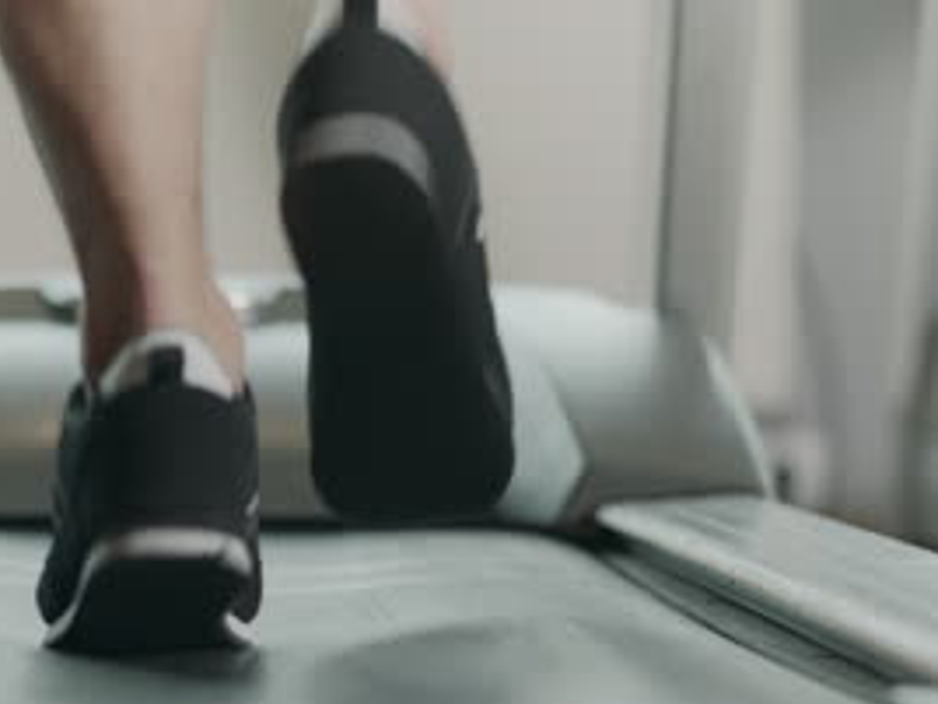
In terms of distance to the camera, between the gray plastic housing @ 12,380 and the sneaker sole @ 155,593 the larger belongs to the gray plastic housing.
The treadmill deck @ 285,688 lies at roughly 113.3 centimetres from the camera.
